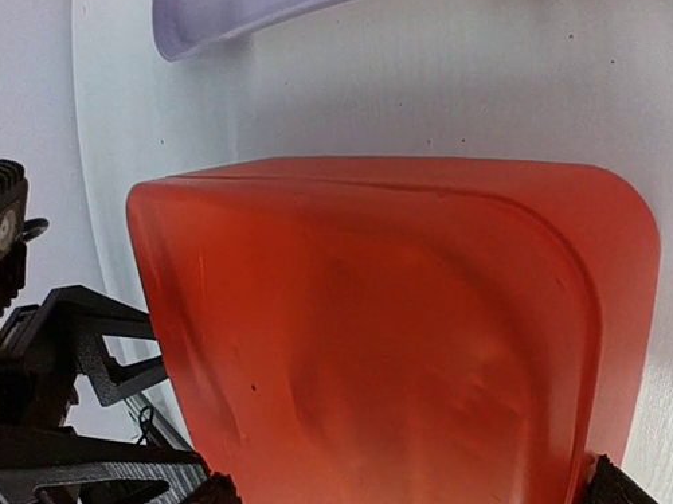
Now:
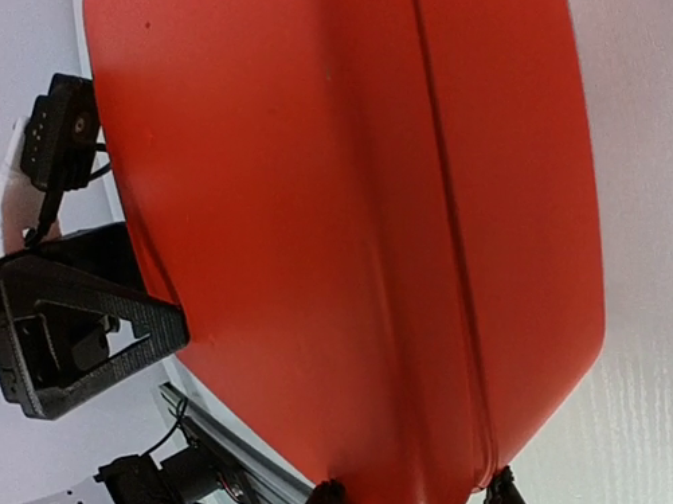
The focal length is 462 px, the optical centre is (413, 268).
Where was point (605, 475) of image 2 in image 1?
out of view
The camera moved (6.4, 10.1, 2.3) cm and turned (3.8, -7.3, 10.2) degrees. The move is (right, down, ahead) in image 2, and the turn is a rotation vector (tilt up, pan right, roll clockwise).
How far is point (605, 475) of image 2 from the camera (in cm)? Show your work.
Match in image 1: out of view, so can't triangulate
Depth ≈ 11.9 cm
